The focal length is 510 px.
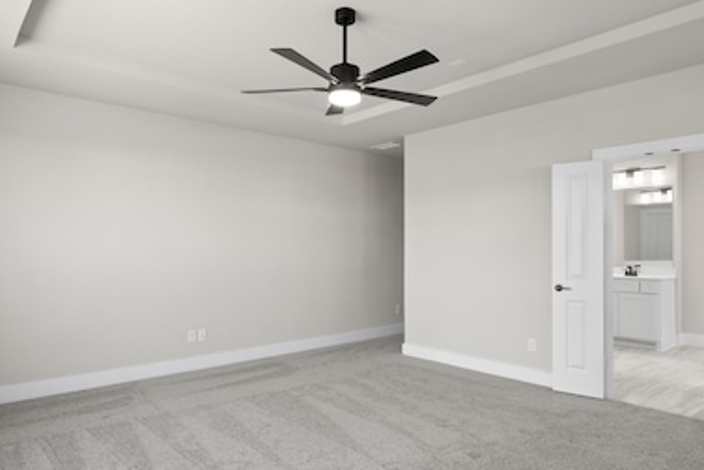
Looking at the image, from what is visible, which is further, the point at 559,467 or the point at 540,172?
the point at 540,172

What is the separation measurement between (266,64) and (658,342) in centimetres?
581

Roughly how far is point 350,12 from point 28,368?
4.03 m

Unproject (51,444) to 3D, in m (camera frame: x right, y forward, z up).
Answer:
(-2.03, 3.34, -1.42)

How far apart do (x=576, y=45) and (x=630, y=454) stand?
2874mm

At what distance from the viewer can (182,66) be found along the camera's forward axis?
13.8ft

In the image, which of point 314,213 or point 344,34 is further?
point 314,213

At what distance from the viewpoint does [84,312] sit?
4737 millimetres

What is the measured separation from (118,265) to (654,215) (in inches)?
279

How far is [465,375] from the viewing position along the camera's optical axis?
5.29m

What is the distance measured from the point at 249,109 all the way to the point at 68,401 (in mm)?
3173

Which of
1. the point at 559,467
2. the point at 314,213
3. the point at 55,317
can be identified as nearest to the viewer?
the point at 559,467

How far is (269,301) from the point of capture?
6161mm

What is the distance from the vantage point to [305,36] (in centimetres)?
363

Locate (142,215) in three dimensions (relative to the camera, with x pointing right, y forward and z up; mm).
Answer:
(-2138, 5126, 194)

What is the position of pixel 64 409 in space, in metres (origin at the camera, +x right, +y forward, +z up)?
(-2.37, 4.08, -1.44)

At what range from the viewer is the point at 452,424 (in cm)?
381

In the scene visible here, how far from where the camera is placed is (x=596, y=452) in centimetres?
332

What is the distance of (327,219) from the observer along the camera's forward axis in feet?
22.4

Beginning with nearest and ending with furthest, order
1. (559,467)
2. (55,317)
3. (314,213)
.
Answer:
1. (559,467)
2. (55,317)
3. (314,213)

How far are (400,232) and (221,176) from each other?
123 inches

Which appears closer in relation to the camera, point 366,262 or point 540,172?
point 540,172

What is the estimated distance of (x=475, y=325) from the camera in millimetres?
5622
